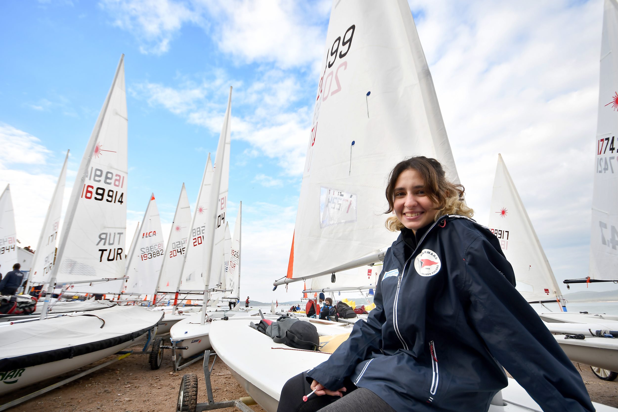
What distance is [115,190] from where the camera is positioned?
6.31 metres

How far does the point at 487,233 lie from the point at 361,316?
7248 mm

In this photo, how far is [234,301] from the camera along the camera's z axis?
58.1ft

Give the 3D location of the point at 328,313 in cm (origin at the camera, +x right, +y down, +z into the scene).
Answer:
(48, 264, 662)

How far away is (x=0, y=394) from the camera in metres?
2.61

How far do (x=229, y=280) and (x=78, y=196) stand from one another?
14.1m

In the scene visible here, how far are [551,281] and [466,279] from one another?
9085 millimetres

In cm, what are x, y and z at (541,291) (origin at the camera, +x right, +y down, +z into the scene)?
(627, 231, 729)

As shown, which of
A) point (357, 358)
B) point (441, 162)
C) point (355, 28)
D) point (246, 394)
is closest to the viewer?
point (357, 358)

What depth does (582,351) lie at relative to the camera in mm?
2725

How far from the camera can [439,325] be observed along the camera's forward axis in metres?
0.79

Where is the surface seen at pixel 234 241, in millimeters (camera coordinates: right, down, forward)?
(-5611, 2660, 20484)

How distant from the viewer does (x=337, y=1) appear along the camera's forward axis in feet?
10.7

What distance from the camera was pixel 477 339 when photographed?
0.75 m

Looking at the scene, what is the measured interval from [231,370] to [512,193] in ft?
32.6

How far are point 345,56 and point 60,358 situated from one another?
4370 millimetres

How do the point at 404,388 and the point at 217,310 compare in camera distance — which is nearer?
the point at 404,388

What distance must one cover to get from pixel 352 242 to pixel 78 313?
4.48 m

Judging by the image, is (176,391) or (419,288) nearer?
(419,288)

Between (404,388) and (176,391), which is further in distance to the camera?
(176,391)

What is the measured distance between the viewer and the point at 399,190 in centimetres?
109

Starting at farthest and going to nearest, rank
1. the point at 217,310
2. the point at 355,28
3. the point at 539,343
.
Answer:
the point at 217,310 > the point at 355,28 > the point at 539,343

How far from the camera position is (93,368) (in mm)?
3797
